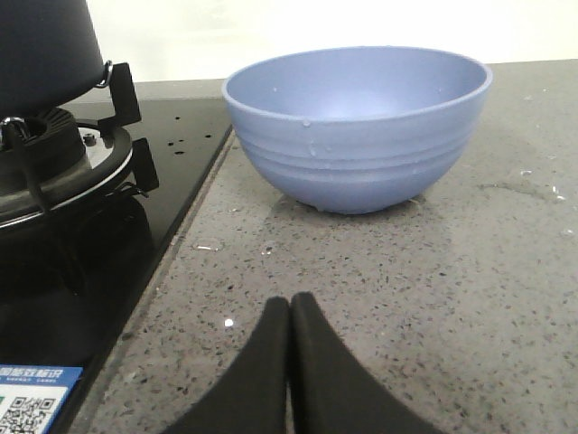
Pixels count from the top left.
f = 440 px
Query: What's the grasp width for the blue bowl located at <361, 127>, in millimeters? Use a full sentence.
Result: The real-world width of the blue bowl located at <361, 127> is close to 119 mm.
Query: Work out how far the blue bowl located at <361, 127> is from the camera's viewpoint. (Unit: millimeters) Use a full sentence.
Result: The distance from the camera to the blue bowl located at <361, 127> is 190 mm.
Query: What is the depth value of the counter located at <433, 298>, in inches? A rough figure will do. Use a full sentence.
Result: The counter located at <433, 298> has a depth from the camera of 8 in.
